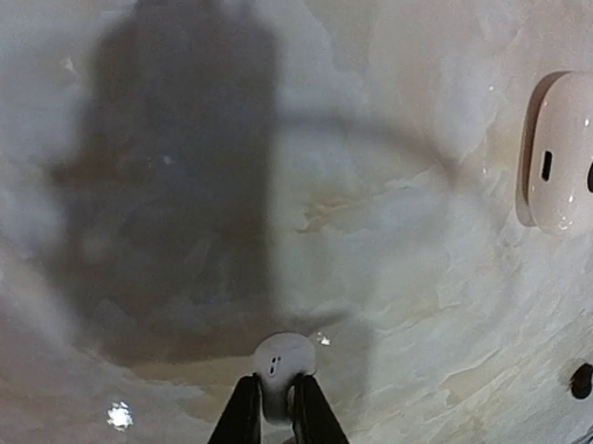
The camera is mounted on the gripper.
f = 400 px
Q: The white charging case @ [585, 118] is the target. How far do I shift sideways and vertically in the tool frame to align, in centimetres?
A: To line the gripper up with the white charging case @ [585, 118] in its own frame, it should move 8.5 cm right and 6.9 cm up.
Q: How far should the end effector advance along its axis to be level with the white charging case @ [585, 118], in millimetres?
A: Approximately 22 mm.
